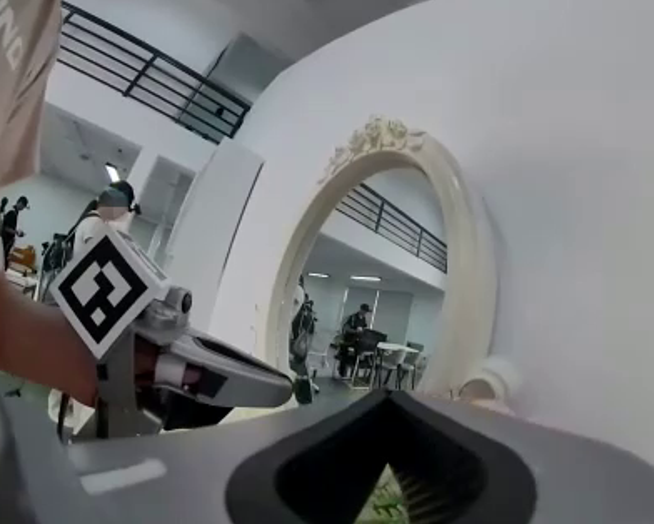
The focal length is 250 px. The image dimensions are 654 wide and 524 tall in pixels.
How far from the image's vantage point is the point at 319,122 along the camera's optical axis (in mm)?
932

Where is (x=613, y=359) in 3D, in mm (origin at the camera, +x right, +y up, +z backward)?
(270, -96, -136)

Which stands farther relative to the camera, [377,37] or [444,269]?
[377,37]

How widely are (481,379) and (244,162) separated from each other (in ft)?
4.636

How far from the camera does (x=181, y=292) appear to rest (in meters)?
0.221

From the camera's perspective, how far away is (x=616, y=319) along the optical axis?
0.144 metres

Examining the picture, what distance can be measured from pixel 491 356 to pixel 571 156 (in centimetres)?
28.2

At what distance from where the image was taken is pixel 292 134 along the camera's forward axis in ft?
3.758

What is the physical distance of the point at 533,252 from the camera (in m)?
0.233

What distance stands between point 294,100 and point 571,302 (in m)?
1.690

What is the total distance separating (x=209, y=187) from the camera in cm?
122.3

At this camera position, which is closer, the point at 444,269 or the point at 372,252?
the point at 444,269

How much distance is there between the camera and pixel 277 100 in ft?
6.283

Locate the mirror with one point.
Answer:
(374, 269)

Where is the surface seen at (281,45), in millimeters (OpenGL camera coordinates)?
(-838, 3179, -3215)

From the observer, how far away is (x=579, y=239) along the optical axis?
0.193 m

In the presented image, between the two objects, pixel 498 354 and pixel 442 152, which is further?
pixel 442 152

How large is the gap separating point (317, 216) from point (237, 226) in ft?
2.586
